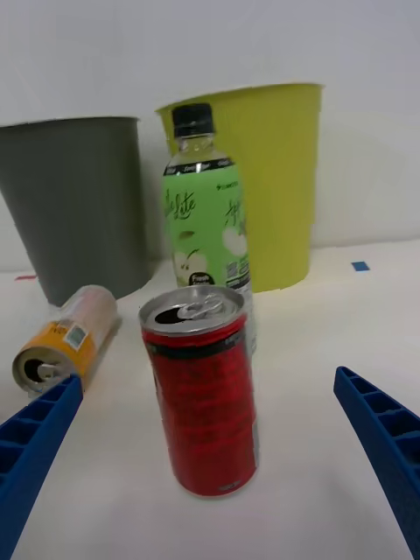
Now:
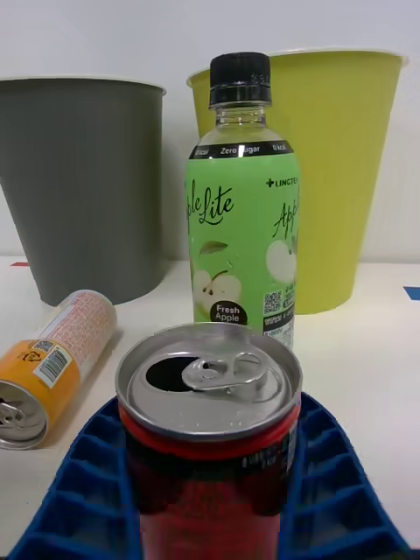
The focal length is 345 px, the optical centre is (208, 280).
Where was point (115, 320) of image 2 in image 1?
[115, 308]
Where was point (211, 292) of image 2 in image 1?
[187, 268]
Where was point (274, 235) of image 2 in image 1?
[226, 223]
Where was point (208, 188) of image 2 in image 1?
[178, 194]
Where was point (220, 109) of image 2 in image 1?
[181, 140]
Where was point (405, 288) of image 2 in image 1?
[352, 263]
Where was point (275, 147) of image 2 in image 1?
[220, 163]
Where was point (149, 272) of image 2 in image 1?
[139, 270]
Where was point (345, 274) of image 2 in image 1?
[299, 255]
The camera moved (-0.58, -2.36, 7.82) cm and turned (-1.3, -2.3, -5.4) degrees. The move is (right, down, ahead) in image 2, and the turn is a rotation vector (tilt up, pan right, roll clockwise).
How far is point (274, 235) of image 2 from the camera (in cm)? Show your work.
In image 1: (226, 223)
Lens distortion: small
With the camera's turn undone = (226, 223) rotated by (1.3, 2.3, 5.4) degrees = (246, 217)
Shift in x = 246 - 274 = -28 px
Pixels from centre = 246 - 208 = 38 px
Depth = (focal length * move right - pixels from centre * move ahead) / shift = (345 * (-0.58) - 38 * 7.82) / (-28) = (-200.1 - 297.16) / (-28) = -497.26 / (-28) = 17.8 cm
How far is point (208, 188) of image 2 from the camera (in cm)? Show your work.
In image 1: (178, 194)
Lens distortion: small
With the camera's turn undone = (178, 194) rotated by (1.3, 2.3, 5.4) degrees = (200, 184)
Shift in x = 200 - 208 = -8 px, too small to triangulate
Depth ≈ 16.6 cm
